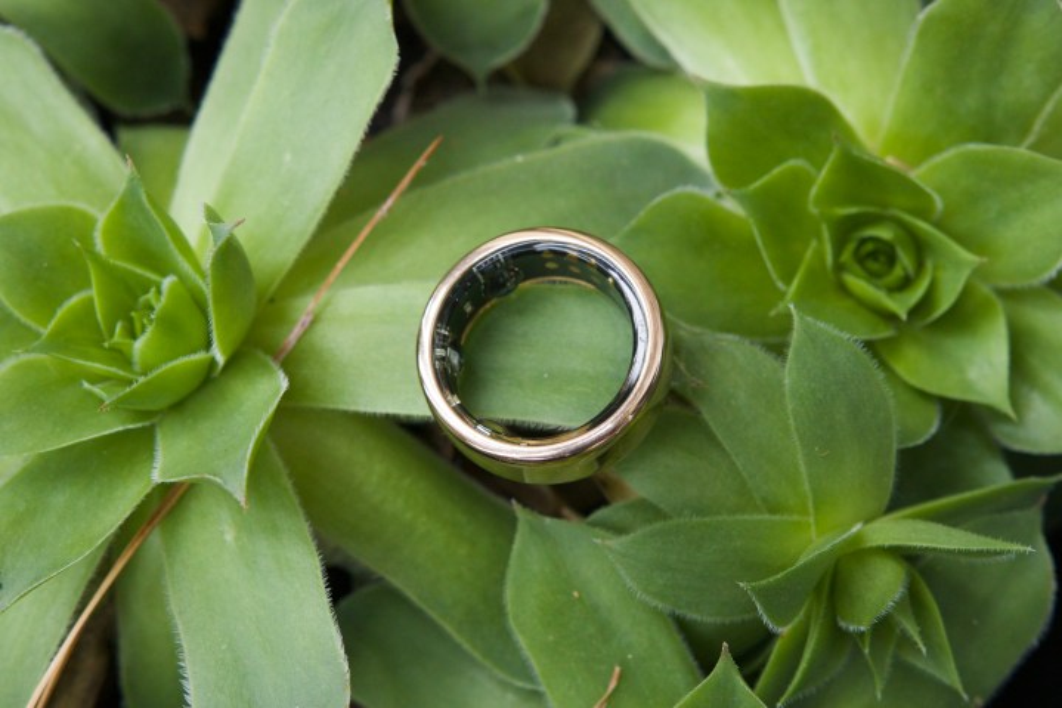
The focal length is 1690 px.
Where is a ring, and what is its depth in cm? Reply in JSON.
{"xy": [502, 281], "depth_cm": 17.2}
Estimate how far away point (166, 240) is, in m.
0.167
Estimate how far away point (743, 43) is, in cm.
19.2
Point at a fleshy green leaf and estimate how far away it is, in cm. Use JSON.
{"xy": [433, 244], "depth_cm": 18.2}
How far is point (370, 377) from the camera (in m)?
0.170
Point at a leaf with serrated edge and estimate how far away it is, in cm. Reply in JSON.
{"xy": [408, 522], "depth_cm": 17.6}
